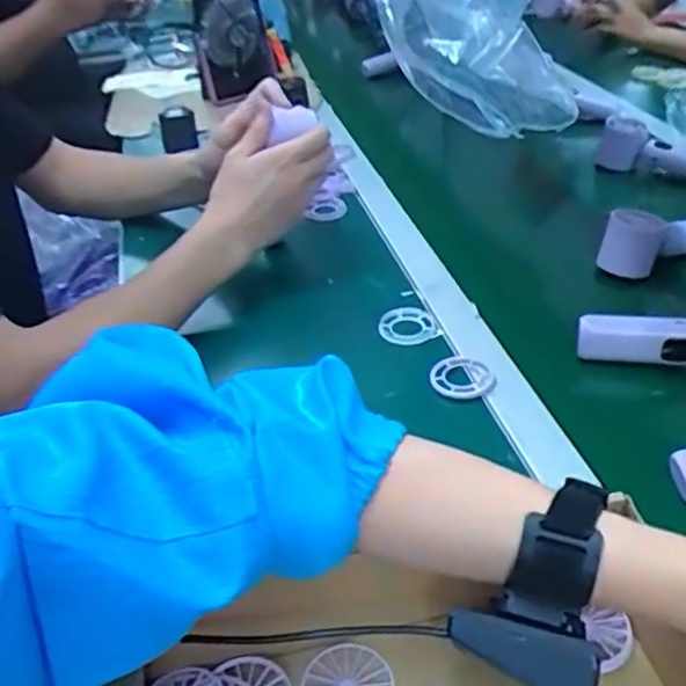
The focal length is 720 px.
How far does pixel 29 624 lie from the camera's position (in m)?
0.254

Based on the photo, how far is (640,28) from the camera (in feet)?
4.695

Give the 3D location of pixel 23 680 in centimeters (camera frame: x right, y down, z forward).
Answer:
(-11.5, 12.1, 26.0)

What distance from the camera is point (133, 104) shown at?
1.112 meters

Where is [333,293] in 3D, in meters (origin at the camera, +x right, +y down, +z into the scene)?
(-0.010, -0.050, 0.735)

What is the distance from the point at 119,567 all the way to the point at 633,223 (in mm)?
621

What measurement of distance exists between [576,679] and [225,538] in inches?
6.76

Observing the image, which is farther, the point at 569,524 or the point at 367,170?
the point at 367,170

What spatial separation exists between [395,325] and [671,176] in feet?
1.674

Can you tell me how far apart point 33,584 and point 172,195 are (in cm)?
62.7

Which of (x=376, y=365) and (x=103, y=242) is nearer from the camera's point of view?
(x=376, y=365)

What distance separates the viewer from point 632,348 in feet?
2.005

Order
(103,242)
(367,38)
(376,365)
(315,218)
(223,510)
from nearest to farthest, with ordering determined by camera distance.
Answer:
(223,510) < (376,365) < (315,218) < (103,242) < (367,38)

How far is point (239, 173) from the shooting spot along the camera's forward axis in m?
0.688

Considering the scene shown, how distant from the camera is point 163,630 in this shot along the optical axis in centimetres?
28.6

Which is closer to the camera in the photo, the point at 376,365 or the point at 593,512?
the point at 593,512

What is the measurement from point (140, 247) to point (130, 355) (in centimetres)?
51.3

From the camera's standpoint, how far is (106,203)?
0.869m

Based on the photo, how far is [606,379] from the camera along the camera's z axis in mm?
636

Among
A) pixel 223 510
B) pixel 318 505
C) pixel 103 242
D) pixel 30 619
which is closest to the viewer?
pixel 30 619

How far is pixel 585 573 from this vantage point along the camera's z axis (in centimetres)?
32.2

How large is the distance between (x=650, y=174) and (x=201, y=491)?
85.2cm

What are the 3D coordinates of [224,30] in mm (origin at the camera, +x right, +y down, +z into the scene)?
(-185, -487, 1127)
